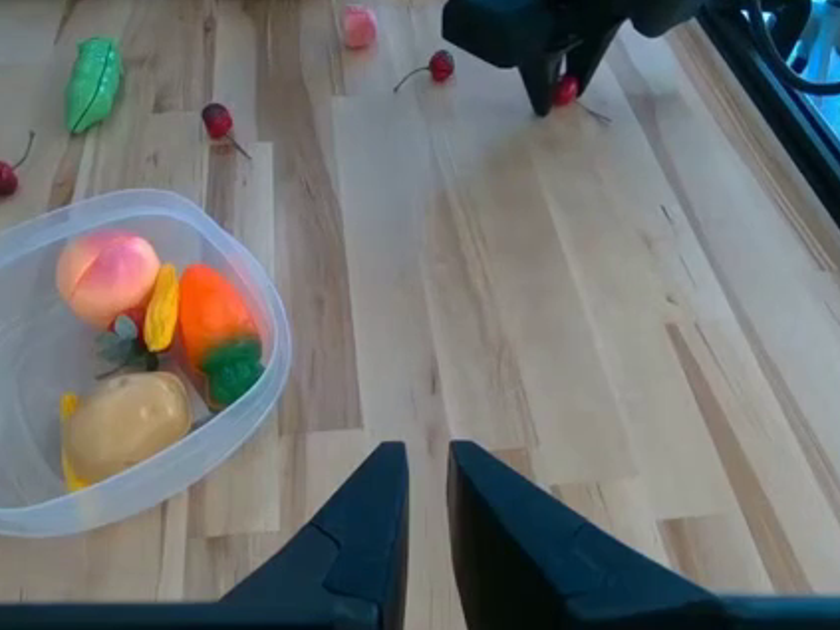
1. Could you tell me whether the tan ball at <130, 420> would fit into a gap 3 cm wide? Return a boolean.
False
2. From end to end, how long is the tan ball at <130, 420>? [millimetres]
58 mm
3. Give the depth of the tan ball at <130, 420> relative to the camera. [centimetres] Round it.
28 cm
